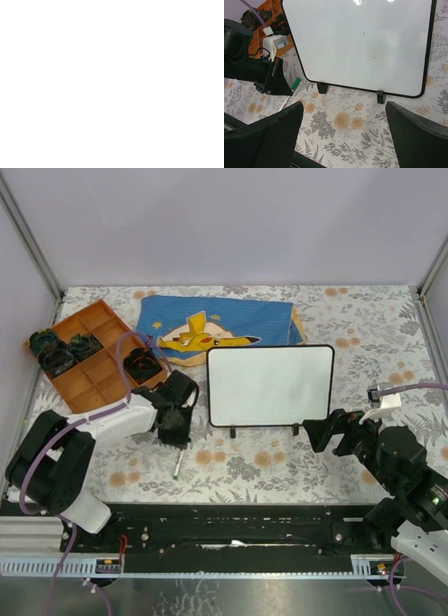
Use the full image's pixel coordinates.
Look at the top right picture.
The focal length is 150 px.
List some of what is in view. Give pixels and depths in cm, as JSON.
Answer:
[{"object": "tray", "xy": [258, 43], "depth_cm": 60.9}, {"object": "whiteboard", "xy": [360, 42], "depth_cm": 28.2}]

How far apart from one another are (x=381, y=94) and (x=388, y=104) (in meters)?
0.177

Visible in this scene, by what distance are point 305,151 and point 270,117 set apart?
317mm

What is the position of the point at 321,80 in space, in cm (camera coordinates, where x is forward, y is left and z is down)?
(39.8, 3.8, -0.9)

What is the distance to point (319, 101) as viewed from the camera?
0.419 m

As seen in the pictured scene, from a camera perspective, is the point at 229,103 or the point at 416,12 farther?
the point at 229,103

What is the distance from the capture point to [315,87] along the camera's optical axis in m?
0.446

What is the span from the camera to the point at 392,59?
265 millimetres

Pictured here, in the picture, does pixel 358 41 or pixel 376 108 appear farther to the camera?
pixel 376 108

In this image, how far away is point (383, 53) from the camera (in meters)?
0.268

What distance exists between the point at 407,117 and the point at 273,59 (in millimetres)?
364

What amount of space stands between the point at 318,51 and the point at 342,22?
9.5 centimetres

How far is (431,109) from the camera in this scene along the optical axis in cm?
28.3

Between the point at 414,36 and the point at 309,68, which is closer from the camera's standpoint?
the point at 414,36

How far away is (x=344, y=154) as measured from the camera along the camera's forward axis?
332 mm

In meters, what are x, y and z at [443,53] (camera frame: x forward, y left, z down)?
(0.312, -0.234, -0.066)

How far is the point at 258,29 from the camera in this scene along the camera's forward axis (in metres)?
0.657

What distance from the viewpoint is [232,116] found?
0.582m
